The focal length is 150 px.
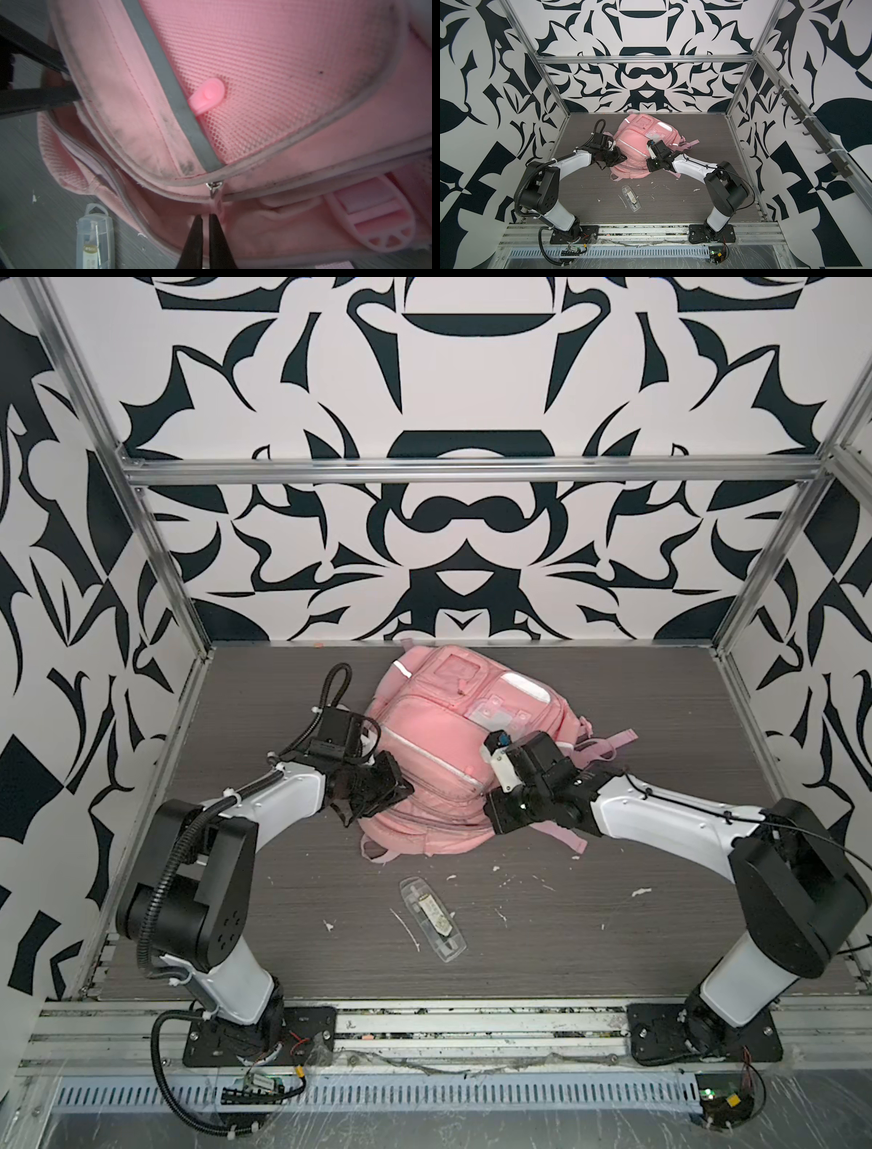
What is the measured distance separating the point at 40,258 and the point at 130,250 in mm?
169

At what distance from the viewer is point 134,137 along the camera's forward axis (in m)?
0.10

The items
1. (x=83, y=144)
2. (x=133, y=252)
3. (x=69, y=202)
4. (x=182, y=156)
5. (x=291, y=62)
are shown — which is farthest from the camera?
(x=69, y=202)

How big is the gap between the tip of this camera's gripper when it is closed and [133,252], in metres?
0.15

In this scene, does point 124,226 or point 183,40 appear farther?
point 124,226

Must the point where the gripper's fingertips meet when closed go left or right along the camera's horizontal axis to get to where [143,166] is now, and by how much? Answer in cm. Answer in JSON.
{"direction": "left", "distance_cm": 3.9}

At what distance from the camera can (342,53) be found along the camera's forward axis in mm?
60

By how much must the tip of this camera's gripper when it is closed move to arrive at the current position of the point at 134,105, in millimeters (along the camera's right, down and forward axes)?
(-44, -68, 0)

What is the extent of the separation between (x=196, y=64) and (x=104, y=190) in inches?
4.97

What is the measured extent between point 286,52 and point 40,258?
0.39 meters

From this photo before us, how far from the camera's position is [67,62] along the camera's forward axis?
0.10m

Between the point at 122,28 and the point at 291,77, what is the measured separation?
10.3 cm

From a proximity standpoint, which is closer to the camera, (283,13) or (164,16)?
(283,13)

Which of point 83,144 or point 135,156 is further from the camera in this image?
point 83,144

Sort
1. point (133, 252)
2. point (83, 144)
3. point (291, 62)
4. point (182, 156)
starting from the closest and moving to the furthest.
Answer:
point (291, 62) < point (182, 156) < point (83, 144) < point (133, 252)

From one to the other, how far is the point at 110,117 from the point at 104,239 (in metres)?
0.16

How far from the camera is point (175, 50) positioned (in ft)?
0.29

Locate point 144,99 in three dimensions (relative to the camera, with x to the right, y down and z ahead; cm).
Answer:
(-3.9, -2.1, 9.3)

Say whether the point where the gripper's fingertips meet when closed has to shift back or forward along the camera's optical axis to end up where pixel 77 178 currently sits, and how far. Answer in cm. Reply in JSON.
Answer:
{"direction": "forward", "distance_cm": 4.3}

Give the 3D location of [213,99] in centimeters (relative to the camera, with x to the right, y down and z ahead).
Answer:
(0.3, -1.8, 8.0)

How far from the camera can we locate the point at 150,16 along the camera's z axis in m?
0.09

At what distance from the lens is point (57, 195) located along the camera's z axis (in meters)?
0.23

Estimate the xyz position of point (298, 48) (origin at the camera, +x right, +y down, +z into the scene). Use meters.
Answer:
(0.040, -0.036, 0.066)

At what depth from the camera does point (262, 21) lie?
0.07 meters

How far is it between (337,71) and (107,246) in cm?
25.5

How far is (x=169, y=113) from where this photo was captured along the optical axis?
0.09 m

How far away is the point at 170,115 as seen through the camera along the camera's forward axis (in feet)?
0.29
